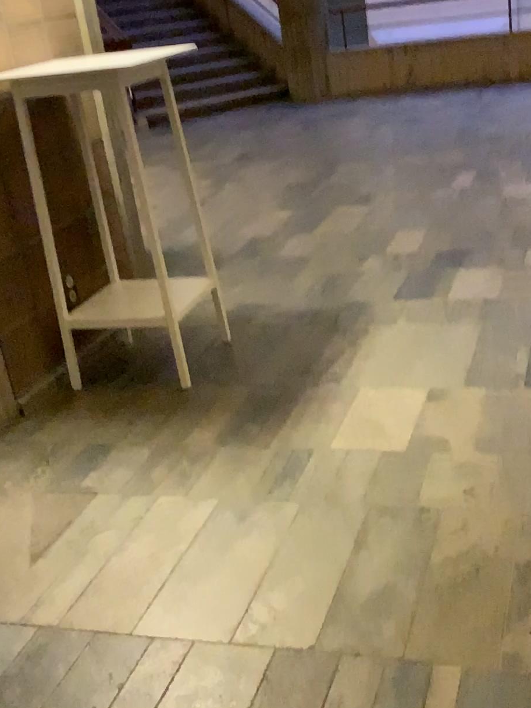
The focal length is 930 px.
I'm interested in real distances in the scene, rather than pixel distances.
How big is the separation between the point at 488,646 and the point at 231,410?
150cm

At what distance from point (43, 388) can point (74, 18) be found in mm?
1549

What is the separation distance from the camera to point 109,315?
380 centimetres

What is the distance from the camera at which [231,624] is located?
2208mm

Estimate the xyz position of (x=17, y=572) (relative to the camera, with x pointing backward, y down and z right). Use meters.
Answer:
(-2.54, 0.59, -0.67)

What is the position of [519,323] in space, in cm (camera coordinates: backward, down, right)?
(-366, -12, 101)

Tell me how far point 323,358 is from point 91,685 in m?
1.78

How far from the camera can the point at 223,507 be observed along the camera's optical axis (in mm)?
2700

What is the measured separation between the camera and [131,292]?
12.8 feet

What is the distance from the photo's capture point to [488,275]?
4.07 metres

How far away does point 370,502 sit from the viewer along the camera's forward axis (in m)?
2.60

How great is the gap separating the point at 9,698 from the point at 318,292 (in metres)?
2.50

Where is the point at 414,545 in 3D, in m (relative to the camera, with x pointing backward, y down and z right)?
(-2.39, 0.50, 0.39)

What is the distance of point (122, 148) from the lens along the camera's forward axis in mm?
3449

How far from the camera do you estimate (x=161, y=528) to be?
2649 mm

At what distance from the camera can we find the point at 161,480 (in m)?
2.90

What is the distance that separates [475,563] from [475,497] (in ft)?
0.96
